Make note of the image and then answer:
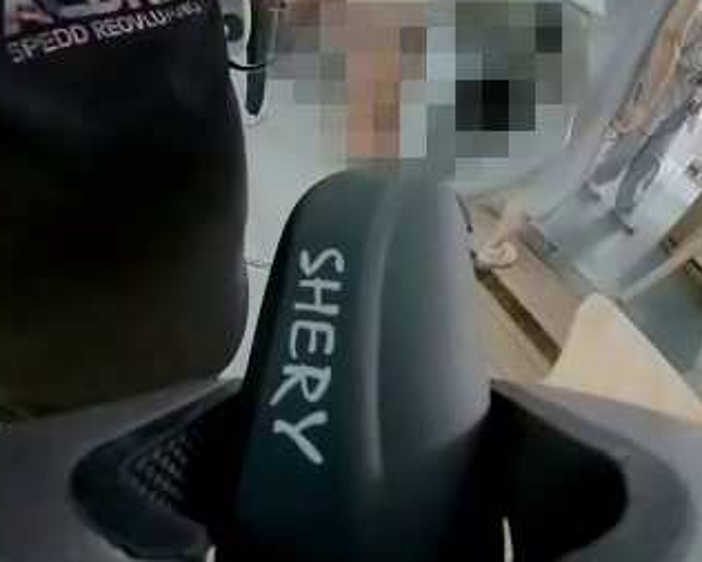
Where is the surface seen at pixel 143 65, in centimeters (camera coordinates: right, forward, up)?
(-12.9, 15.9, 12.5)

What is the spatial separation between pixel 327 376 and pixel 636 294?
5.584ft

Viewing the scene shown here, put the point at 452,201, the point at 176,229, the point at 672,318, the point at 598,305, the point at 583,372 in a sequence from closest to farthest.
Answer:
1. the point at 452,201
2. the point at 176,229
3. the point at 583,372
4. the point at 598,305
5. the point at 672,318

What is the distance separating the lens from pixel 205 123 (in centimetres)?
21.9

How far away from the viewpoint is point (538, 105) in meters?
0.147

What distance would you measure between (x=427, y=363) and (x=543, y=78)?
159mm

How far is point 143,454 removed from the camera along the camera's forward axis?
0.069m

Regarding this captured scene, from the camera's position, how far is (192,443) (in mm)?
86

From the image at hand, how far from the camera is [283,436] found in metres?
0.085

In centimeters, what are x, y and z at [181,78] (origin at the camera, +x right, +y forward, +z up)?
(-11.7, 18.6, 13.1)

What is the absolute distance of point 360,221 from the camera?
0.349 ft

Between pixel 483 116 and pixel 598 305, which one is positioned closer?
pixel 483 116

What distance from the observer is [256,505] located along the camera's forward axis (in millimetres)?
80

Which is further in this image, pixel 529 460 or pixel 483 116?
pixel 483 116

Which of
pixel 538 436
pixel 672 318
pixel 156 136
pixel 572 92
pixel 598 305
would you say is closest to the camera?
pixel 538 436

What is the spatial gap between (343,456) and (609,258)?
1.984 m

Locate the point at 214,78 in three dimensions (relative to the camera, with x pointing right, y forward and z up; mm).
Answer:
(-106, 214, 148)

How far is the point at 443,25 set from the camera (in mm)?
146

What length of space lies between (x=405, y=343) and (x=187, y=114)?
213mm

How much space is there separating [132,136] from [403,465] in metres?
0.217

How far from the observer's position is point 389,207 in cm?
10.9

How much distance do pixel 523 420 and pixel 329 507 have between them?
0.056m

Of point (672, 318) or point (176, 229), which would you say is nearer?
point (176, 229)
